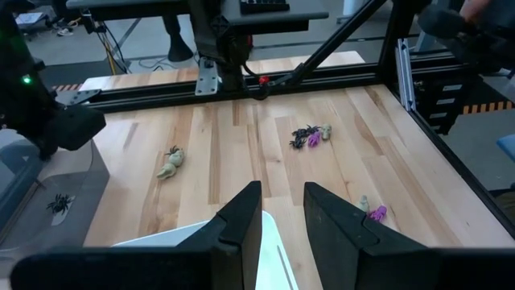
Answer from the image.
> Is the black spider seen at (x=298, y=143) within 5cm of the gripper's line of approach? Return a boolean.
False
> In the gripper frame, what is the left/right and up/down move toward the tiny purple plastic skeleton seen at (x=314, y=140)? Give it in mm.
88mm right, 96mm down
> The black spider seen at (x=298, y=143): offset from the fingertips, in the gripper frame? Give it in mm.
59mm right, 103mm down, 359mm forward
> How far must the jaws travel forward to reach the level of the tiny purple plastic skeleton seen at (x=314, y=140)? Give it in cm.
35.9cm
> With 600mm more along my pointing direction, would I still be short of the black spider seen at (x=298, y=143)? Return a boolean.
False
